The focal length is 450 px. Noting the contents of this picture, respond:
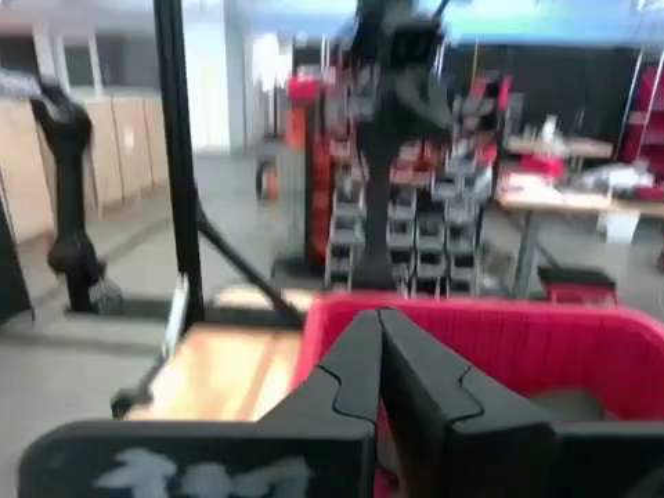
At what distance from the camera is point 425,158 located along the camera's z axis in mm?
2446

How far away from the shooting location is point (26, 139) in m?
3.232

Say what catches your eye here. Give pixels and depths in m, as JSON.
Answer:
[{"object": "bin", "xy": [511, 346], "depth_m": 0.601}]

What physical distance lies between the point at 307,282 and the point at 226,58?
3383 mm

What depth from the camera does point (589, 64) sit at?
4.438 m

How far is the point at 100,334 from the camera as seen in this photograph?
8.069 ft

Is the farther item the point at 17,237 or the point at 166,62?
the point at 17,237

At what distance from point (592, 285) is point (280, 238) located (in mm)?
2307

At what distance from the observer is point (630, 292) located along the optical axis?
125.63 inches

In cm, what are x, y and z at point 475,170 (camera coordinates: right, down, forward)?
(77.2, -42.1, 242.5)

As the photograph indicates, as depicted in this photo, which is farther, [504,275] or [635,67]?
[635,67]

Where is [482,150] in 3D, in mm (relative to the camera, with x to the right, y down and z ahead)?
(815, -537, 2442)

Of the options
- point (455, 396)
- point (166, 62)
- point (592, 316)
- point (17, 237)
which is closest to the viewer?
point (455, 396)

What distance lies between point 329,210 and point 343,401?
2735mm

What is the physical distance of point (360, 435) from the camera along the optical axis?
34 millimetres

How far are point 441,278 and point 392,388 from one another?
258.2 cm

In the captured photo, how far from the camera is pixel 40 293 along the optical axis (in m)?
2.859

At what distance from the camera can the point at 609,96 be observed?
4.482 m
